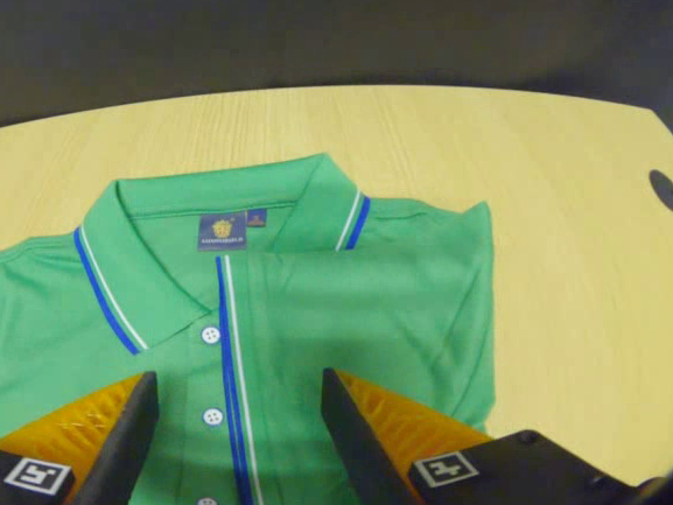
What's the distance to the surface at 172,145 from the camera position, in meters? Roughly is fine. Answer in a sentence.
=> Looking through the camera, the surface at 172,145 is about 0.25m away.
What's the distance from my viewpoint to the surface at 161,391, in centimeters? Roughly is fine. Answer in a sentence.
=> The distance from the camera to the surface at 161,391 is 15cm.
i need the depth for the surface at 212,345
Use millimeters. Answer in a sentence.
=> The estimated depth of the surface at 212,345 from the camera is 168mm.
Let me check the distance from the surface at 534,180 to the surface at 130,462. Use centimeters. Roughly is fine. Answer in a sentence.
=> Measured in 3D, the distance from the surface at 534,180 to the surface at 130,462 is 30cm.
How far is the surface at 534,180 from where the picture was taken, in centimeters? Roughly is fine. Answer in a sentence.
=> Looking through the camera, the surface at 534,180 is about 25cm away.
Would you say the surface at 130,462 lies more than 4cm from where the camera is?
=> yes
